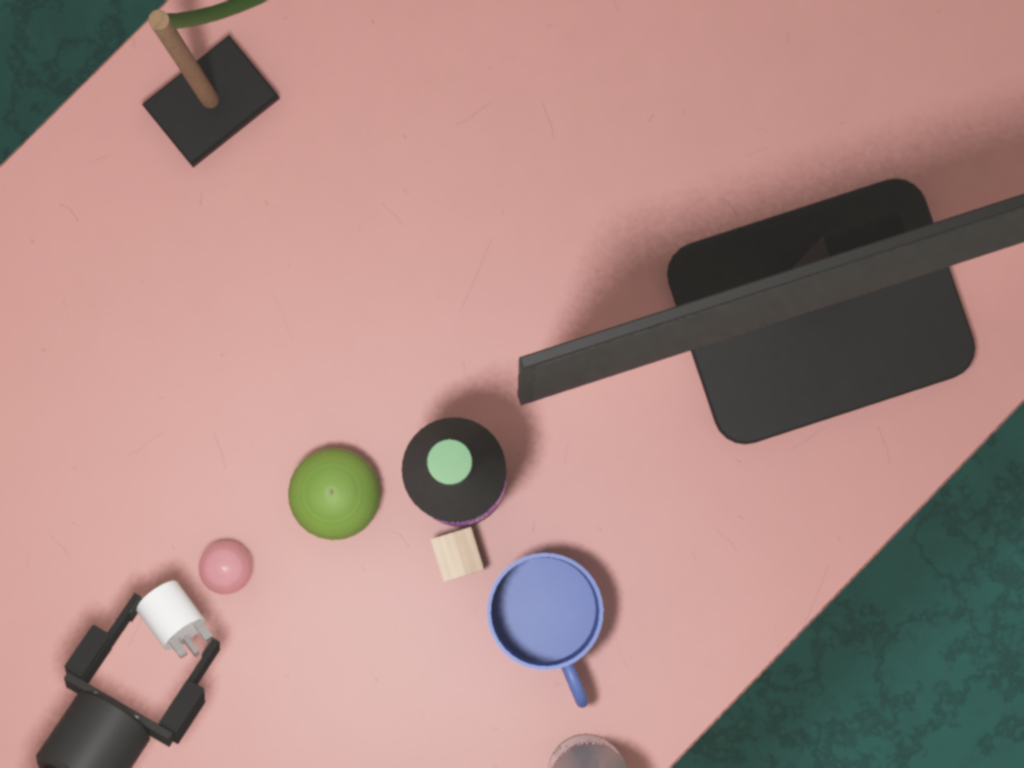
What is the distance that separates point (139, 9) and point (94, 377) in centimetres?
104.9

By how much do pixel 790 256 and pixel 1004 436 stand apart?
985 mm

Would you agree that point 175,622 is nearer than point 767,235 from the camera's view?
Yes

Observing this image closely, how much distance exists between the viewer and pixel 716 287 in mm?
1830

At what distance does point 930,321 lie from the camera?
5.996 feet

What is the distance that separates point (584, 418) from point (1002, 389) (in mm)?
339

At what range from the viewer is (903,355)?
5.988 ft

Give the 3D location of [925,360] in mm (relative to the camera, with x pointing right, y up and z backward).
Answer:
(333, 19, -1825)

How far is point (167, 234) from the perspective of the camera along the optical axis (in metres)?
1.843

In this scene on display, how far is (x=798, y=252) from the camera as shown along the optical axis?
6.011 feet

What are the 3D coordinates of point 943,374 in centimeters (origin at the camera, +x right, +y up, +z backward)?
(34.8, 0.8, -182.4)

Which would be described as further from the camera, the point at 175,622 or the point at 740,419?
the point at 740,419

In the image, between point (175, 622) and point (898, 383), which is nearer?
point (175, 622)

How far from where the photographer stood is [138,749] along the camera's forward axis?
63.86 inches

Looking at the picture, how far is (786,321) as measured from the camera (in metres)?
1.827

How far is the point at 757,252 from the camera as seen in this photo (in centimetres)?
183.2

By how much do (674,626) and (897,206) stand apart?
38.5 cm
